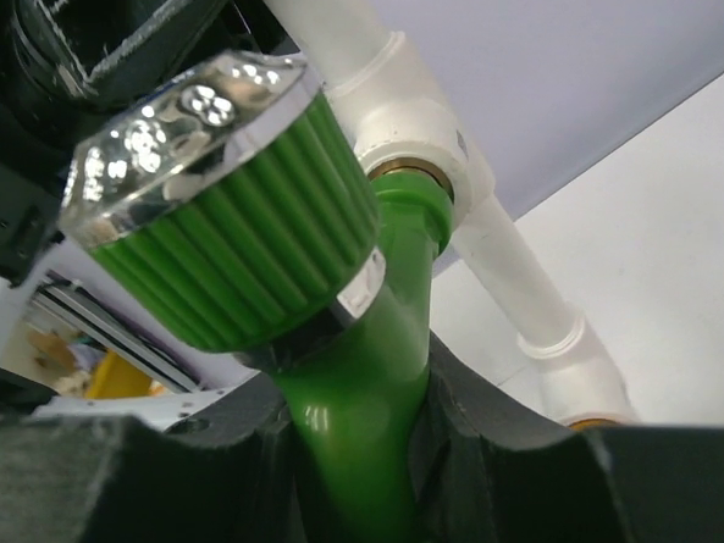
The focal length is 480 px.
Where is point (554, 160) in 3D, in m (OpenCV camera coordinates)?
(0.259, -0.150, 0.636)

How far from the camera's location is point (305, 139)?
6.3 cm

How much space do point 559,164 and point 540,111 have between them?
80 mm

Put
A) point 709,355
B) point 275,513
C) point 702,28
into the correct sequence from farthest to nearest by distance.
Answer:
point 702,28 > point 709,355 > point 275,513

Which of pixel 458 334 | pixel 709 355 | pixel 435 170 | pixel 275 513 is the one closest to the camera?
pixel 275 513

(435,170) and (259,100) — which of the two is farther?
(435,170)

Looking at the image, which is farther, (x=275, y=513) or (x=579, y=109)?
(x=579, y=109)

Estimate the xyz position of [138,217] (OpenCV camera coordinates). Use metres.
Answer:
(-0.027, -0.006, 0.057)

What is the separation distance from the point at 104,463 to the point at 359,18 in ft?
0.460

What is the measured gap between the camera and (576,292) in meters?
0.457

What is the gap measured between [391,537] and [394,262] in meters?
0.054

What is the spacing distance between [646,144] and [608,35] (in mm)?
150

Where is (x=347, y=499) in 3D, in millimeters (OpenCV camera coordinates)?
(-2, 37, 77)

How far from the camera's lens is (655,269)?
16.49 inches

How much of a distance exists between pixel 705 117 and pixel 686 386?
1.089 ft

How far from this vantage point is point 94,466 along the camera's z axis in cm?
3.2

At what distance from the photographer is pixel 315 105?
6.6 centimetres

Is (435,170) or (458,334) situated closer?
(435,170)

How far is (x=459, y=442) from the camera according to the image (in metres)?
0.062

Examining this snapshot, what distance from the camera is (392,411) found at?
0.080 metres

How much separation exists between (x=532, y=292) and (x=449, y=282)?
396 mm

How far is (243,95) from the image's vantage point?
61 millimetres

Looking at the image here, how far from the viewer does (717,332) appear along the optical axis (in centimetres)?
34.8
